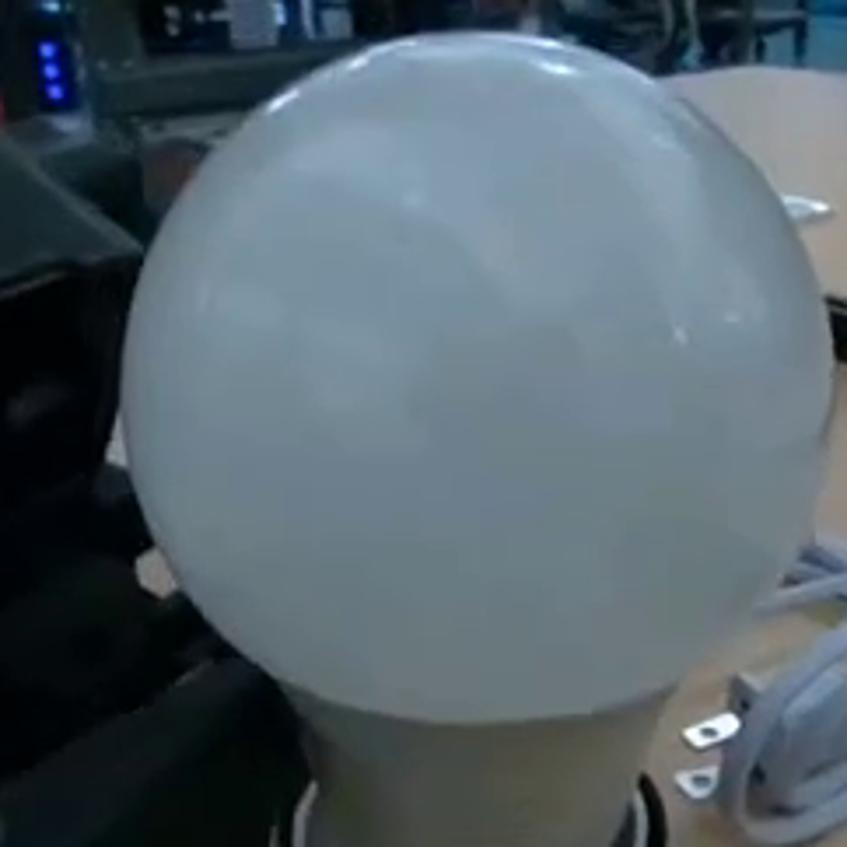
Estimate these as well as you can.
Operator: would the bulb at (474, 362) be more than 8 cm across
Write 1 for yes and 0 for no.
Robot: 0
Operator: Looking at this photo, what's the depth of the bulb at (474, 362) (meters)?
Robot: 0.075 m
